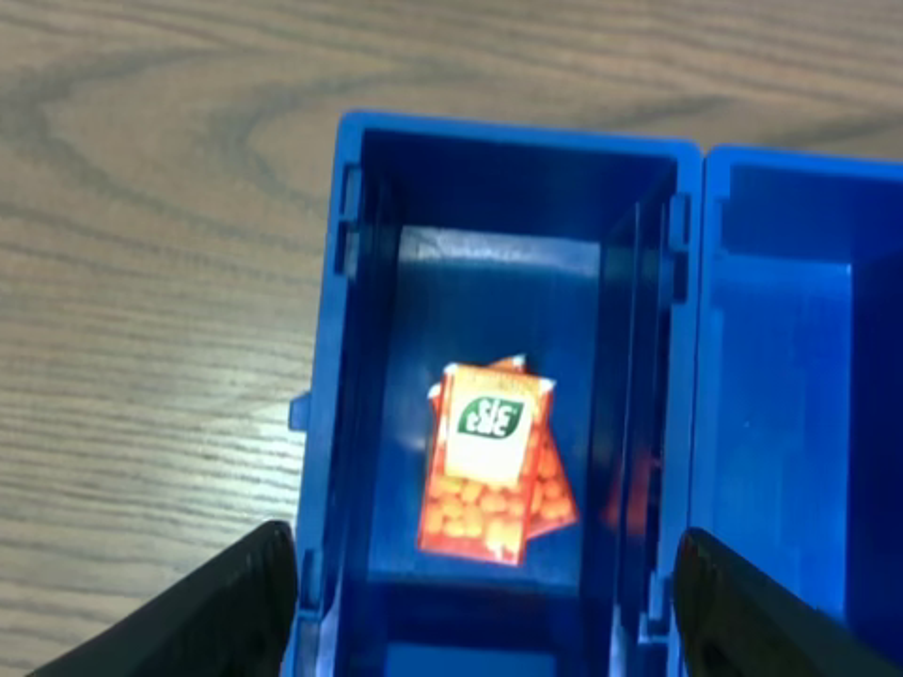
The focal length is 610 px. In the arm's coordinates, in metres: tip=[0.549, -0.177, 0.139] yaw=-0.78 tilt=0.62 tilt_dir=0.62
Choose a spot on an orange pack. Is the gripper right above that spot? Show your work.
Orange pack: at (490, 472)
Going straight down, the gripper lands at: (455, 497)
Error right in the image ≈ 0.009 m
Error up in the image ≈ 0.008 m
Image right, in the arm's axes = (cos(yaw), sin(yaw)) = (cos(-0.78), sin(-0.78)) = (0.711, -0.703)
Image up, in the arm's axes = (-sin(yaw), cos(yaw)) = (0.703, 0.711)
Move = error right × image right + error up × image up = 0.009 × (0.711, -0.703) + 0.008 × (0.703, 0.711) = (0.012, -0.001) m
Target = tip + move = (0.549, -0.177) + (0.012, -0.001) = (0.561, -0.178) m
Distance to move = √(0.012² + (-0.001)²) = 0.012 m
Lined up (within 0.02 m)? 0.012 < 0.02, so yes
